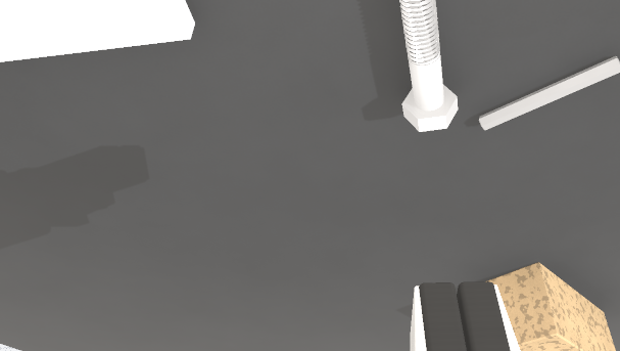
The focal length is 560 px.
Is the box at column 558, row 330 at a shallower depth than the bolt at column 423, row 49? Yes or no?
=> No.
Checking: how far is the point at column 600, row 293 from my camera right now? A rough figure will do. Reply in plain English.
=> The point at column 600, row 293 sits about 36 cm away.
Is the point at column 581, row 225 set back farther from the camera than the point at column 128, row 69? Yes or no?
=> Yes.
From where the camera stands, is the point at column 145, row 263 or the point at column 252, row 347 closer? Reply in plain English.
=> The point at column 145, row 263, it seems.
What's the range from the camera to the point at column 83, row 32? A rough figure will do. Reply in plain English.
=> The point at column 83, row 32 sits about 20 cm away.
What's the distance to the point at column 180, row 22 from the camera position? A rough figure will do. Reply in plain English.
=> 19 cm.
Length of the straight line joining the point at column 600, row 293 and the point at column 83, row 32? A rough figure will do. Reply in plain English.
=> 34 cm or so.
